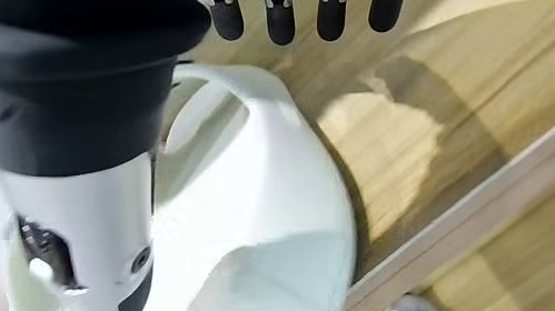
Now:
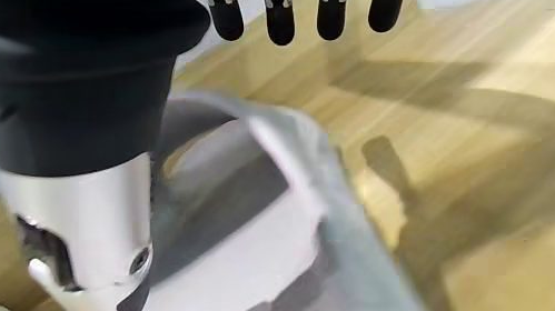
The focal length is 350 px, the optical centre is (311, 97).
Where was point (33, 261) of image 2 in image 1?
on the gripper
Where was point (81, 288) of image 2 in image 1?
on the gripper
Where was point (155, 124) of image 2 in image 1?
on the gripper
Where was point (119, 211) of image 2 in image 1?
on the gripper
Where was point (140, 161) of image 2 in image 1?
on the gripper
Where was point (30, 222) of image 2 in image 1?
on the gripper
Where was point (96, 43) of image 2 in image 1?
on the gripper
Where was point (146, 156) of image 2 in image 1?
on the gripper
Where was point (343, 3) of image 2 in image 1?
on the gripper
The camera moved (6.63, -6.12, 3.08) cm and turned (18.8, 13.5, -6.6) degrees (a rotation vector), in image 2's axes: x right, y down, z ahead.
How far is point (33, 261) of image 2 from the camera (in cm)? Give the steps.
In image 1: it moves with the camera, so can't triangulate
Estimated depth ≈ 6.5 cm
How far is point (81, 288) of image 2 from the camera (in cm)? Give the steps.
In image 1: it moves with the camera, so can't triangulate
Estimated depth ≈ 6.9 cm
